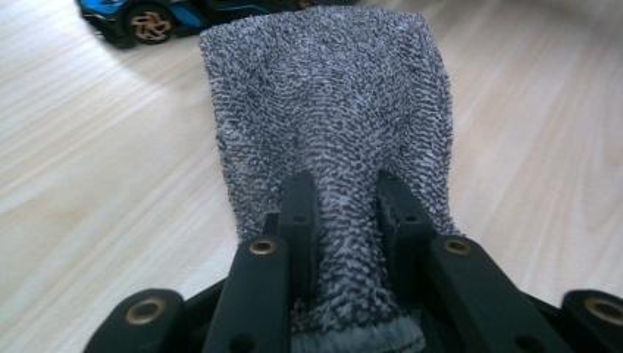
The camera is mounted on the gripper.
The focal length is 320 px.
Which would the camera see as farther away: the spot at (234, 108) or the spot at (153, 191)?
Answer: The spot at (153, 191)
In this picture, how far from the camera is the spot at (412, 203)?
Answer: 8.1 centimetres
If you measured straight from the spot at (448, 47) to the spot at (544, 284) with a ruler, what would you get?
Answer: 13.6 centimetres
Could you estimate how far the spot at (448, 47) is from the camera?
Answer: 18.9 centimetres
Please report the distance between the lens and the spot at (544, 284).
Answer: 13.0 centimetres
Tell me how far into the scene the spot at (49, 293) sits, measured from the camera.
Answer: 11.1 centimetres
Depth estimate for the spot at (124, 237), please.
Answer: 12.2 centimetres
